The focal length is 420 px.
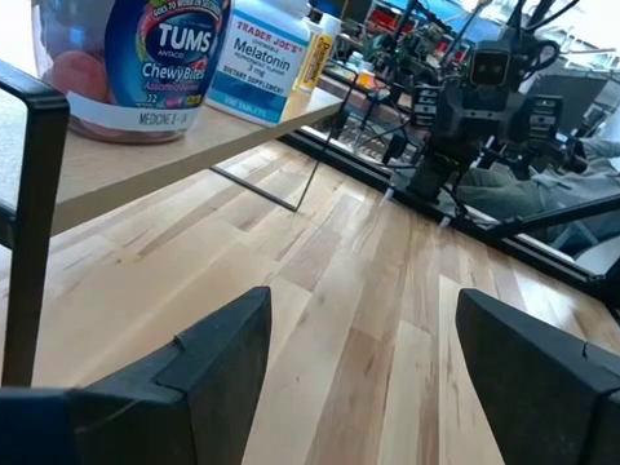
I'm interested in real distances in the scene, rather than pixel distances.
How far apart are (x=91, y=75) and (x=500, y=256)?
68.0 centimetres

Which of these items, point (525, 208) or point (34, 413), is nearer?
point (34, 413)

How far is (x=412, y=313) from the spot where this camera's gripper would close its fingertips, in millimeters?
341

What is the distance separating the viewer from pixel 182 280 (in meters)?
0.341

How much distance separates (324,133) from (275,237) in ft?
1.501

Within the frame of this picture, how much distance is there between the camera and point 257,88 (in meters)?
0.243

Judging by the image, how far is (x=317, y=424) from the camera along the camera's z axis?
272 mm

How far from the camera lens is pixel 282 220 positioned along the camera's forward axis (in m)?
0.498

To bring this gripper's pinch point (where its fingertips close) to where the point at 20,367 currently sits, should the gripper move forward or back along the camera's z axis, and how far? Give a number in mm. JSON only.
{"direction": "forward", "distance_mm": 25}

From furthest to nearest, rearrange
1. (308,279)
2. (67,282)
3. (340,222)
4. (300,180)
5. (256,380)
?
(300,180) > (340,222) > (308,279) > (67,282) > (256,380)

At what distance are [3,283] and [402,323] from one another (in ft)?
1.053

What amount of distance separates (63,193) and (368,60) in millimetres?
2366

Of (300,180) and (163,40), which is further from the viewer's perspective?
(300,180)

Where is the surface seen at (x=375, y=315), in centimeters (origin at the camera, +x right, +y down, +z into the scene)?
(6.4, 8.1, 40.2)

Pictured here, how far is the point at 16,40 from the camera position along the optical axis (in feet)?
0.717

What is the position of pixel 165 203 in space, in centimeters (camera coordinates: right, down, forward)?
(-14.4, -2.9, 43.0)

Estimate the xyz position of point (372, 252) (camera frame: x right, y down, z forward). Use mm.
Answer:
(78, 25, 515)

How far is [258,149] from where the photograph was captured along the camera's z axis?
0.670 metres

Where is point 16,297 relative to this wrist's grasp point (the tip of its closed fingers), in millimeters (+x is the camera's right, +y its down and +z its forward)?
(-98, -2, 12)

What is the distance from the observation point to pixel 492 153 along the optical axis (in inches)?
25.83

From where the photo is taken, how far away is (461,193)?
0.738 m

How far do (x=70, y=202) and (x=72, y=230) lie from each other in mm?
246

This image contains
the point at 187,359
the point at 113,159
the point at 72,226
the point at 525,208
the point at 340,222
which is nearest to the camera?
the point at 187,359

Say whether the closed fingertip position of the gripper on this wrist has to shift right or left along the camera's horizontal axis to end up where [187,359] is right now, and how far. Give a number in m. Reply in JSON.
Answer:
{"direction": "left", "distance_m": 0.036}

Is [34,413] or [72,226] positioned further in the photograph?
[72,226]

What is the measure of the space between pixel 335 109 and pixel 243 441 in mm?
389

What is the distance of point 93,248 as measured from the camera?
33.4 cm
